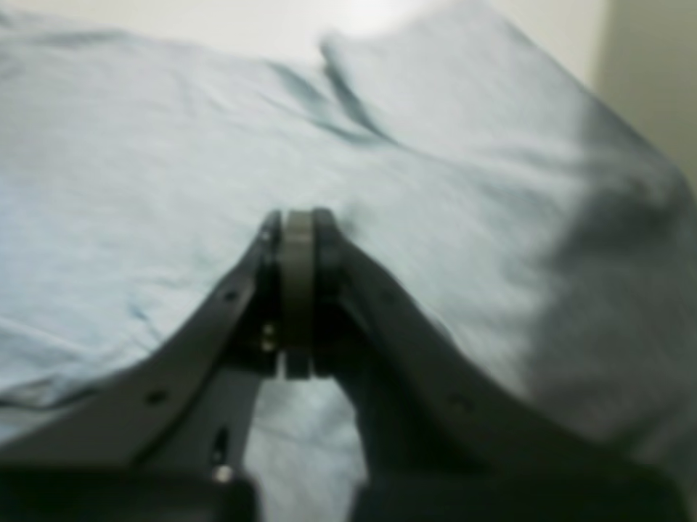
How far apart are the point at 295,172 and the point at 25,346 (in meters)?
0.214

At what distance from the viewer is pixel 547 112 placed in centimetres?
27.9

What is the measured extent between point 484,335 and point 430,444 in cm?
18.0

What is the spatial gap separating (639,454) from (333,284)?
0.199 meters

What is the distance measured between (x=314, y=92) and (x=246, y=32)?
9.5 centimetres

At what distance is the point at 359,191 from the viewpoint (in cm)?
26.9

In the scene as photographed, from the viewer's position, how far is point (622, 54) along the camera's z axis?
0.291 meters

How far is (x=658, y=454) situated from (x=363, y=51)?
31.0 centimetres

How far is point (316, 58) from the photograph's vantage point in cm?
31.5

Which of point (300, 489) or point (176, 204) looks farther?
point (176, 204)

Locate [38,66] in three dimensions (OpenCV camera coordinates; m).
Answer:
(-0.292, -0.184, 0.343)

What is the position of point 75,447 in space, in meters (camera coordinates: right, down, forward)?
(-0.034, 0.024, 0.046)

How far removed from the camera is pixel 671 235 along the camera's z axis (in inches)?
9.56

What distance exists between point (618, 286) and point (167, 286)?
0.268m

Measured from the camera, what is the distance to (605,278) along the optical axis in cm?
23.6

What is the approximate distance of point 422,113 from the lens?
0.942 ft

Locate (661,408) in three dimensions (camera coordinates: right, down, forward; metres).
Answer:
(0.152, 0.072, 0.210)

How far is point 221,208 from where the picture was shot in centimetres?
27.3

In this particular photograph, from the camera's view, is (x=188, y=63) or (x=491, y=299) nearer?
(x=491, y=299)

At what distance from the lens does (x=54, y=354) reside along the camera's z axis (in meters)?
0.235

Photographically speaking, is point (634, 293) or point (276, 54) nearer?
point (634, 293)
